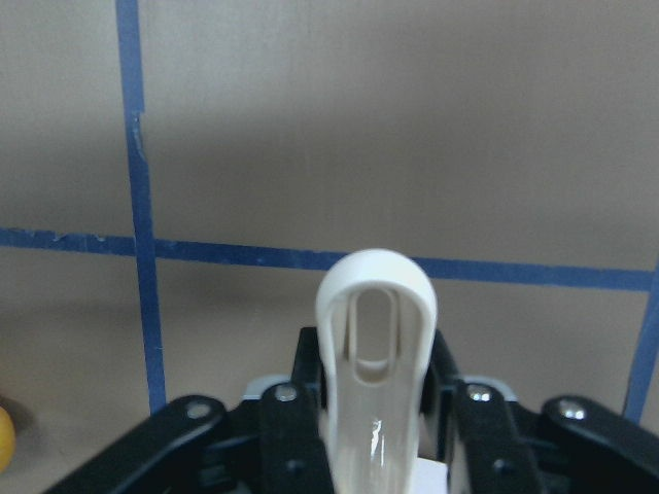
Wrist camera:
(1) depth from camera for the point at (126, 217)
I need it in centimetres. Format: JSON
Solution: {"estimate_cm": 23.4}
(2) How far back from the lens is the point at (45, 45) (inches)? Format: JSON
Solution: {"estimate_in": 8.8}
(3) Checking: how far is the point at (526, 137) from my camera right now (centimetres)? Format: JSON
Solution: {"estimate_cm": 20.4}
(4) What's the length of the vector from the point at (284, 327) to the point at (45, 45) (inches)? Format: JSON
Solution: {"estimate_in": 6.9}
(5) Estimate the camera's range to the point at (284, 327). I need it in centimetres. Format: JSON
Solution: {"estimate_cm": 23.6}
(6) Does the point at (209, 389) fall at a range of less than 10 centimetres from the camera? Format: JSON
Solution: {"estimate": false}
